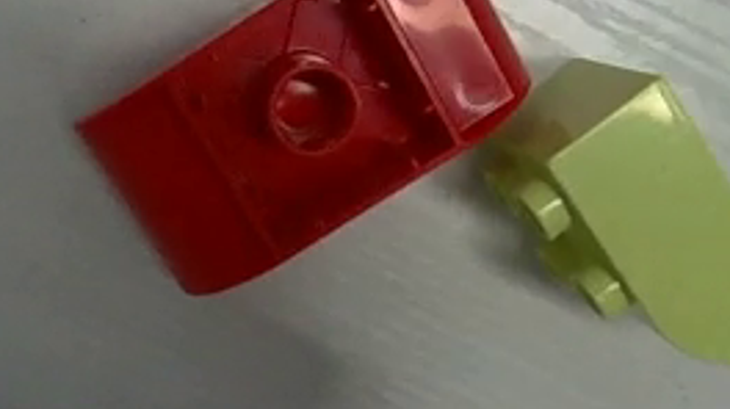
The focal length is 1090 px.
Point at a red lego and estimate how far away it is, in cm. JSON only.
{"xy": [380, 67], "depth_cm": 15.4}
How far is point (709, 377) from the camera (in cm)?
19.2
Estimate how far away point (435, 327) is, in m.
0.185
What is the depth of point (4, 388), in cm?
18.2
